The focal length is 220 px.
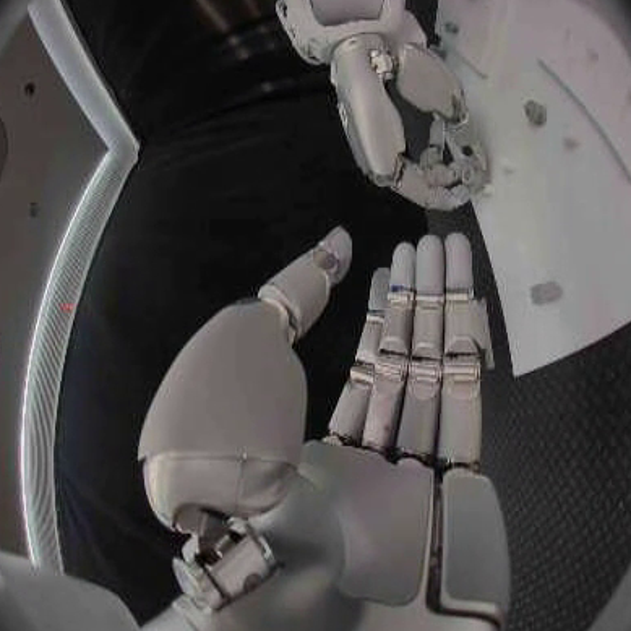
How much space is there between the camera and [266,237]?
78.8 cm

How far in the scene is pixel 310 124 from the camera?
1.012 m

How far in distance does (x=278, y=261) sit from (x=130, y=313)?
67.4 cm

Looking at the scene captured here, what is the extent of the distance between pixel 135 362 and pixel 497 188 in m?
1.040

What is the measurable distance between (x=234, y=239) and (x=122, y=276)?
0.622m

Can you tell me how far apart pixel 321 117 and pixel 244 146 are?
1.441ft

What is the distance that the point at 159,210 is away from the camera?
0.927 metres

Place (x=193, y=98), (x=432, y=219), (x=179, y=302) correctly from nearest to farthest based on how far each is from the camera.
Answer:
(x=432, y=219)
(x=179, y=302)
(x=193, y=98)

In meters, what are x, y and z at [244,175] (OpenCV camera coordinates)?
(-0.333, -0.522, 0.926)

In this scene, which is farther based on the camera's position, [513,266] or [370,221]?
[370,221]

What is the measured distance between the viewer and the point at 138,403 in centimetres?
61.6

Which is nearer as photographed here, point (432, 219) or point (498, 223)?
point (498, 223)

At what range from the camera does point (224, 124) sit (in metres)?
1.123

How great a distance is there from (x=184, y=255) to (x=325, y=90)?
1119mm

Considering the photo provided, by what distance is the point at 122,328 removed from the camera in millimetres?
727

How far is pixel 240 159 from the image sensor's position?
3.188 ft

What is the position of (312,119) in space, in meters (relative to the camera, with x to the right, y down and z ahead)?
(-0.019, -0.857, 1.027)

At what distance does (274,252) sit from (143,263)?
649 mm

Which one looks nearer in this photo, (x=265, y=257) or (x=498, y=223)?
(x=498, y=223)

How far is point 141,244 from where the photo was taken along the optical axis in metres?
0.866

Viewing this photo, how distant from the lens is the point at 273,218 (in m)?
0.816

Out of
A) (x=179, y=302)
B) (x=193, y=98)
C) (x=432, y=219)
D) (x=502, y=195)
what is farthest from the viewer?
(x=193, y=98)

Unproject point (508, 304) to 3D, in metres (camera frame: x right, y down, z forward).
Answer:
(0.198, -0.010, 0.175)
